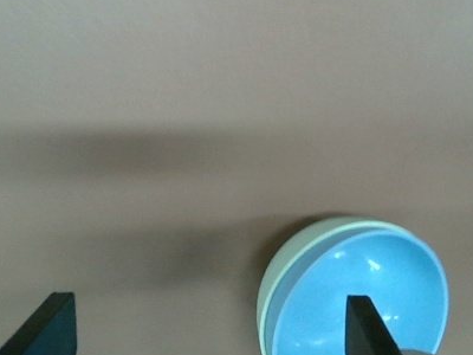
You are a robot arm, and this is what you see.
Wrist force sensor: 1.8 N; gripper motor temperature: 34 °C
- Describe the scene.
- A shiny light blue bowl sits inside a pale green one on a plain beige-grey surface. Two dark gripper fingers reach in from the bottom edge, one of them over the blue bowl. Soft shadows stretch across the surface to the left.
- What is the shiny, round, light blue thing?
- It is a bowl.
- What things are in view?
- A light blue bowl, a pale green bowl, two dark gripper fingers and a plain beige-grey surface are in view.
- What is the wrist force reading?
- 1.8 N
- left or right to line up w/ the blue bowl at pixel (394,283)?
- Relative to the gripper, the blue bowl at pixel (394,283) is on the right.
